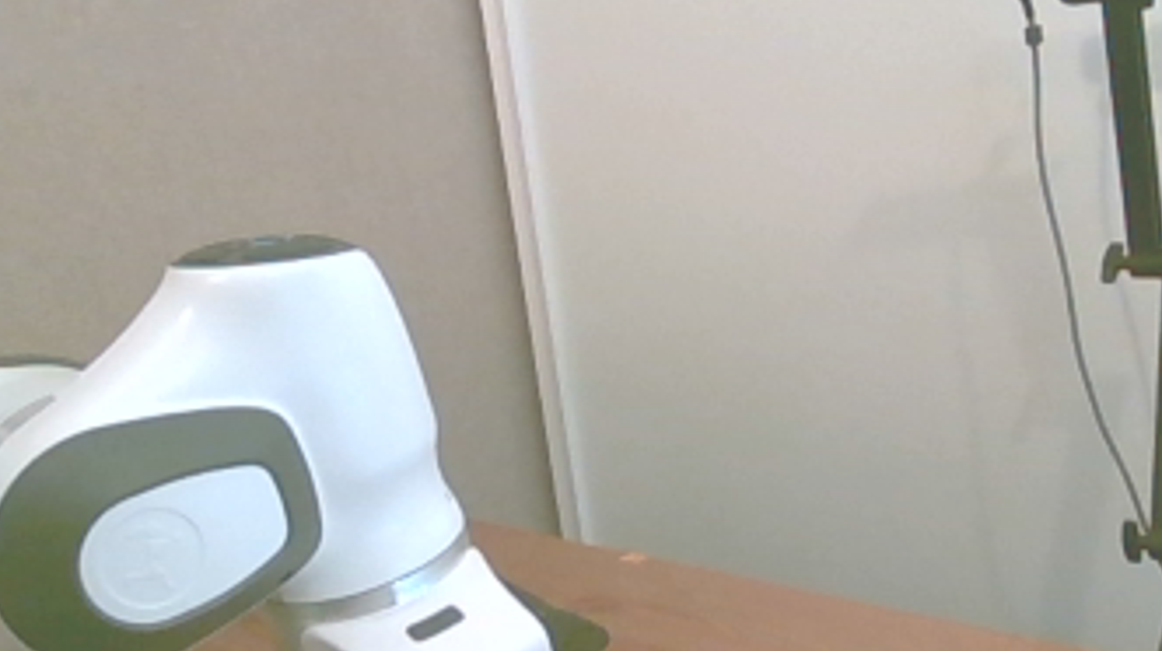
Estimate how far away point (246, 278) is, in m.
0.484
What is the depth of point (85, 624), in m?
0.443
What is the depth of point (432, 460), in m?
0.531
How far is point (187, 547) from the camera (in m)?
0.454
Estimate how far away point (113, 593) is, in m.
0.443
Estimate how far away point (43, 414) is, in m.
0.470
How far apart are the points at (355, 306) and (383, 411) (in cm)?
4.0
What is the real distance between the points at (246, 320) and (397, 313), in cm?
6.1
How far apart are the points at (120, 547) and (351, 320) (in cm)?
11.3
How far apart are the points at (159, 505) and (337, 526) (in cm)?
7.5
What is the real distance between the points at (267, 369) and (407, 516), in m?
0.080
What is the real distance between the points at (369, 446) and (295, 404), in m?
0.032
